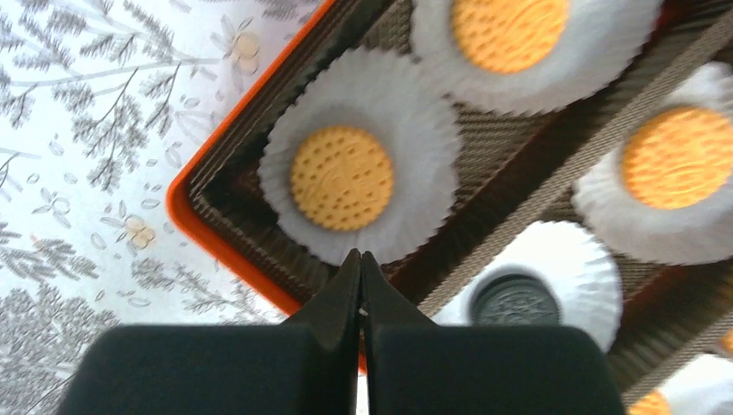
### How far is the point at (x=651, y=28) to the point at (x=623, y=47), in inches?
0.5 in

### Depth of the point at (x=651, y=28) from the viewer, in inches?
6.2 in.

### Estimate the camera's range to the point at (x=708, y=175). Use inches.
6.8 in, roughly.

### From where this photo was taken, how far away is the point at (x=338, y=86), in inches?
I'd estimate 6.4 in.

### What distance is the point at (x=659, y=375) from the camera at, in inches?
Depth: 7.1 in.

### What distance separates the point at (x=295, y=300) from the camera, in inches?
It's 6.8 in away.

